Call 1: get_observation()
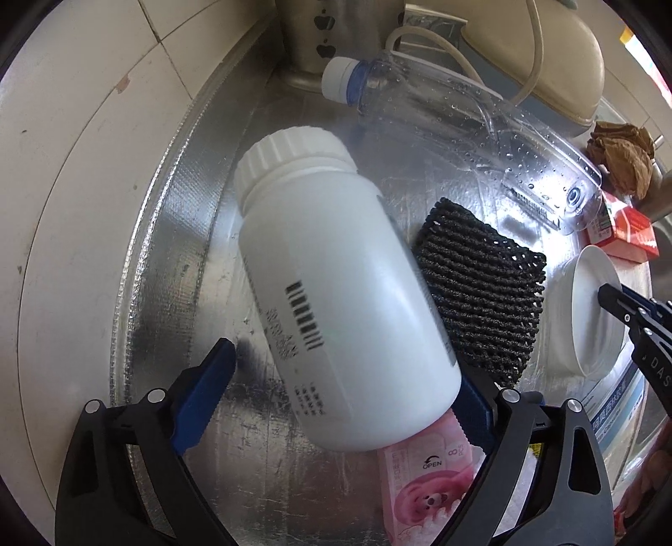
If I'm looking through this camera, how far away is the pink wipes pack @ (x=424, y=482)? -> ~77mm
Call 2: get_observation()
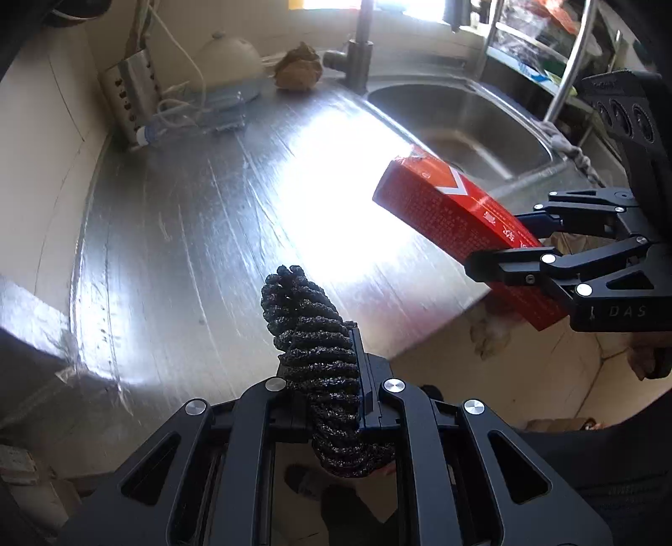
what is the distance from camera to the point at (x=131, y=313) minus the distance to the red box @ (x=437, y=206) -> ~68mm
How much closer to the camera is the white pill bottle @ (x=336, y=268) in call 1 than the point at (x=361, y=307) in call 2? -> 166mm
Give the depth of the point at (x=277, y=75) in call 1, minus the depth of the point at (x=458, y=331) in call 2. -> -753mm
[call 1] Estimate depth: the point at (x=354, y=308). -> ~67mm
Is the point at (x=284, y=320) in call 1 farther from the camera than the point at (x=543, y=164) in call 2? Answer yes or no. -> no
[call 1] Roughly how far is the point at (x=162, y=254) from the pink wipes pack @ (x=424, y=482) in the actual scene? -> ~152mm
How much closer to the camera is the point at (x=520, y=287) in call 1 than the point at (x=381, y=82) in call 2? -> 339mm
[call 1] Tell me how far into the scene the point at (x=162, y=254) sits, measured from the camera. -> ~100mm
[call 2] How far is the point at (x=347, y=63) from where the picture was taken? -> ~361mm
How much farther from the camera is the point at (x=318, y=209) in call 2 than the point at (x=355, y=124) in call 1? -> 122mm
